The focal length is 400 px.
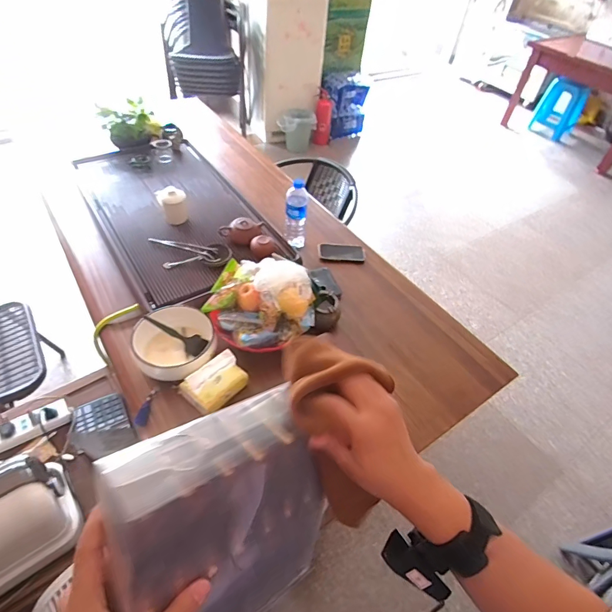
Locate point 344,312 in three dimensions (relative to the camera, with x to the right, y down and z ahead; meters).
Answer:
(0.112, 0.018, 1.151)

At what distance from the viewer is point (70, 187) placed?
1.385 m

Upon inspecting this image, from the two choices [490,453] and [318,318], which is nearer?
[318,318]

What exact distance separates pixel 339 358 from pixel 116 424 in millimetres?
778

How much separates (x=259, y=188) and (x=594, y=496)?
1.809 m

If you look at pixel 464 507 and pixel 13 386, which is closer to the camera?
pixel 464 507

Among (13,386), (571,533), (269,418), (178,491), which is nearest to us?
(178,491)

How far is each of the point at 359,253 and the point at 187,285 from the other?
56.0 cm

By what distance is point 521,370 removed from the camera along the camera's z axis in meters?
1.963

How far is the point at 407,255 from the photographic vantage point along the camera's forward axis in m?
2.488

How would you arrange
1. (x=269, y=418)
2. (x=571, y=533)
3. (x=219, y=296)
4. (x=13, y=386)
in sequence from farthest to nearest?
(x=571, y=533) → (x=13, y=386) → (x=219, y=296) → (x=269, y=418)

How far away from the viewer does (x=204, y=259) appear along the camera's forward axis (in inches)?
44.77

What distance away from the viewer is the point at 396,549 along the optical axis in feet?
1.266

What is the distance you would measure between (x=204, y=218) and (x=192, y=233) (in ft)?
0.252

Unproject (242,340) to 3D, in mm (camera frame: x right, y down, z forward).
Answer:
(-146, 80, 904)

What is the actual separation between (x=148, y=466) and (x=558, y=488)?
5.994ft

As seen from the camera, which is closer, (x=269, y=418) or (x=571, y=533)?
(x=269, y=418)

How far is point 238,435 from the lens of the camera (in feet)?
1.076

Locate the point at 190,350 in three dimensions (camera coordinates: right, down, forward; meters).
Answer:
(-0.278, 0.107, 0.955)

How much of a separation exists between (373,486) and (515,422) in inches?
66.10

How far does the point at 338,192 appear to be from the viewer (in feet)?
5.729

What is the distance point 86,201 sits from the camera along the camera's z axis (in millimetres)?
1331

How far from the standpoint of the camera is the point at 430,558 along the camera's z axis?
0.374 metres
